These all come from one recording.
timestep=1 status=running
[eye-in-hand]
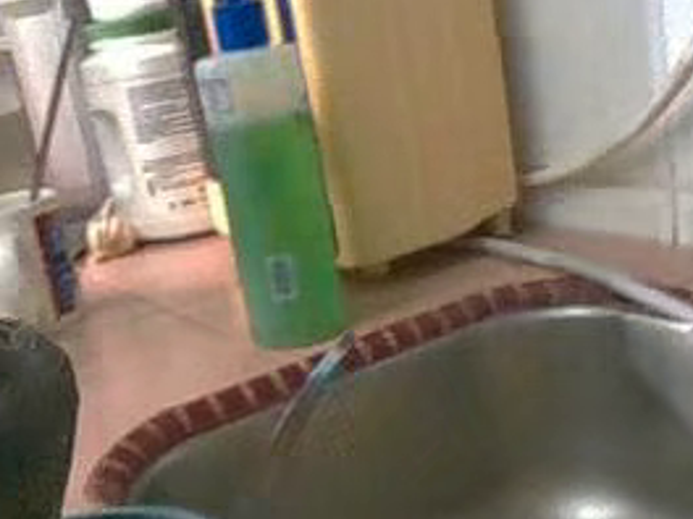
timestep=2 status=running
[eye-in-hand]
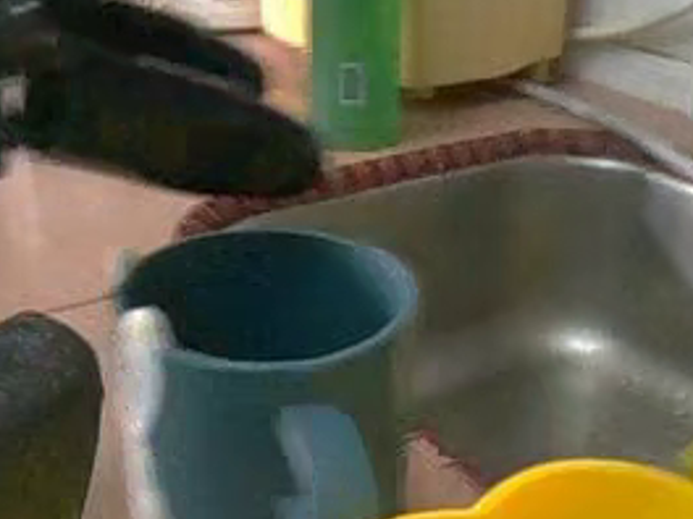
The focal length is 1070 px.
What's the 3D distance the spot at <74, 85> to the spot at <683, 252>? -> about 0.503 m
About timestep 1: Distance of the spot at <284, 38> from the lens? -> about 0.673 m
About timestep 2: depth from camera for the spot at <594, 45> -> about 0.820 m
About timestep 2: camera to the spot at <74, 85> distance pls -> about 0.257 m
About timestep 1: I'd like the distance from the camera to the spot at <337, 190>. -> about 0.669 m
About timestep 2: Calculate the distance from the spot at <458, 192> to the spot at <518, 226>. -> about 0.055 m
